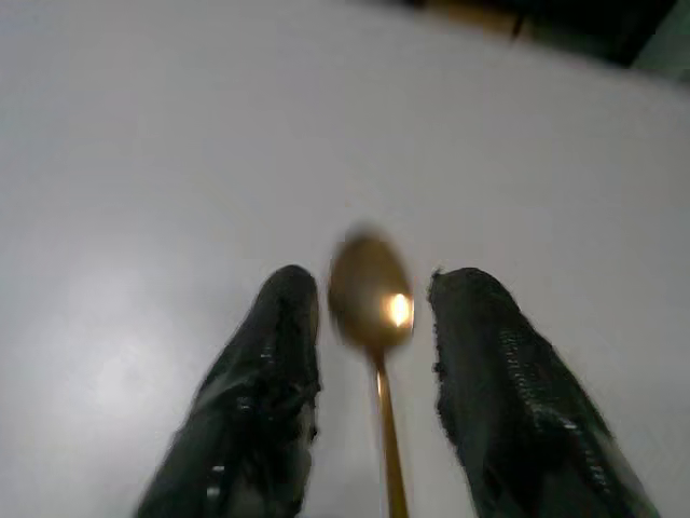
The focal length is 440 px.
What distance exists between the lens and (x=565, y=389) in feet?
0.202

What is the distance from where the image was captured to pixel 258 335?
0.073 metres

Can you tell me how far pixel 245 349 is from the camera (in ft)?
0.229

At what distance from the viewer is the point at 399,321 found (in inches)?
4.67

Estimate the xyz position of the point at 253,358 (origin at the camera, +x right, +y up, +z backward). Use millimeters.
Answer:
(-14, -16, -68)

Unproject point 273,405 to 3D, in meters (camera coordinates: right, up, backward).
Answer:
(-0.011, -0.023, -0.066)

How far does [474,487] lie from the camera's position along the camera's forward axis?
0.218ft

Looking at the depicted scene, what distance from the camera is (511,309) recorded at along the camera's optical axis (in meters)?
0.078

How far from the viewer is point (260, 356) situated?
68 mm

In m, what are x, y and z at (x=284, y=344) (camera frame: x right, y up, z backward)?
(-0.010, -0.015, -0.072)

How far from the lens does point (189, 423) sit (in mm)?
62

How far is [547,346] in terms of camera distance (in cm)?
7.0

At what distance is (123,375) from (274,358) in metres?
0.118

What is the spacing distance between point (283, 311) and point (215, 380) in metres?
0.018
